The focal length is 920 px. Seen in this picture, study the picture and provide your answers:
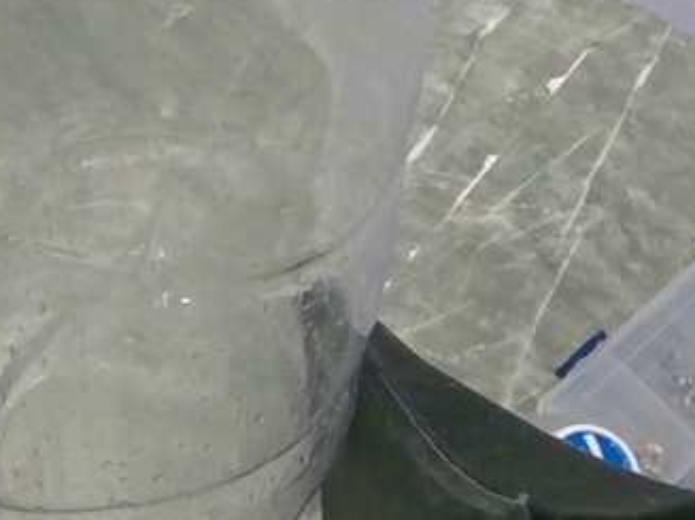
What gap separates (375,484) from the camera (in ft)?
0.318

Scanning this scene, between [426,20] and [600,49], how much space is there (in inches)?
4.49

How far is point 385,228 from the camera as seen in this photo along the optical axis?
564 mm

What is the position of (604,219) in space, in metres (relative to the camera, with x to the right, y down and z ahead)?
(0.150, -0.026, 0.587)

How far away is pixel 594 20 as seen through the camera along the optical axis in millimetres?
646

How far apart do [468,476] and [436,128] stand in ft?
1.755

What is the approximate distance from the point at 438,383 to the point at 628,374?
426 millimetres

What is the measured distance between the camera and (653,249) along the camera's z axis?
22.93 inches

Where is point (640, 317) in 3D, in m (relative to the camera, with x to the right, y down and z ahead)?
(0.151, 0.029, 0.525)

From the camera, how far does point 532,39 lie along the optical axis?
2.087 ft

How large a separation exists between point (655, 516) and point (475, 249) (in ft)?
1.721

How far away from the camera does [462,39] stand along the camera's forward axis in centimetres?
63.1

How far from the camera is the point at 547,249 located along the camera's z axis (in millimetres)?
574

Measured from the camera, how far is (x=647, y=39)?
64.5cm

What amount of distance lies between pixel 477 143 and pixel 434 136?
0.086ft

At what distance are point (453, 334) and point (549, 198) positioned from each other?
0.109 metres

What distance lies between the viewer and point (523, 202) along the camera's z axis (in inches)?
23.03

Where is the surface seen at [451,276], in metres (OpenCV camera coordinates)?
(0.058, 0.009, 0.560)
